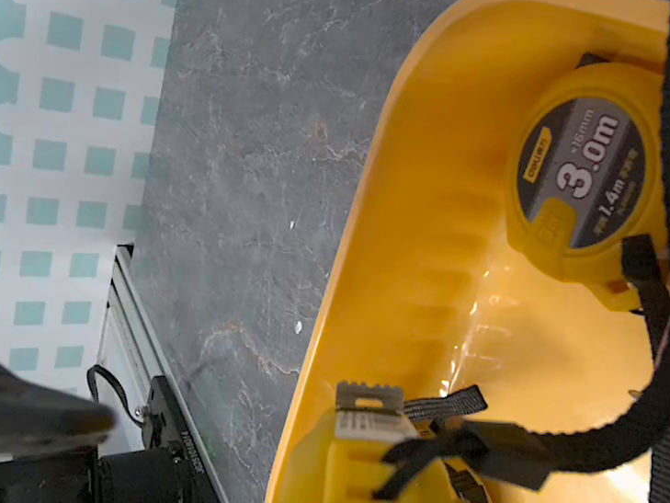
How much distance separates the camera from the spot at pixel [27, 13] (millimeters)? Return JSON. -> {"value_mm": 582}
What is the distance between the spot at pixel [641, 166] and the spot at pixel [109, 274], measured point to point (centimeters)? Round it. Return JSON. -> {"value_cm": 68}
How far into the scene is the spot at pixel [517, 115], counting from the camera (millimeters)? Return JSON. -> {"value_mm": 211}
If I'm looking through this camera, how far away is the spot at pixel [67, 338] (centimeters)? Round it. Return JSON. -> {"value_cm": 75}
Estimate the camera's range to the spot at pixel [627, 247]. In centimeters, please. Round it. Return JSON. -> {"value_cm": 16}
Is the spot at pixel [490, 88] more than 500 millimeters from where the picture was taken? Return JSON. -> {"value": false}
